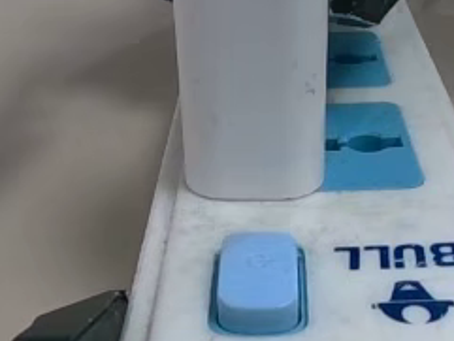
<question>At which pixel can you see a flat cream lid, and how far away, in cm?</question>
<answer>I can't answer that: there isn't a flat cream lid in the photo.</answer>
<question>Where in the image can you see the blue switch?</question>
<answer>(260, 281)</answer>
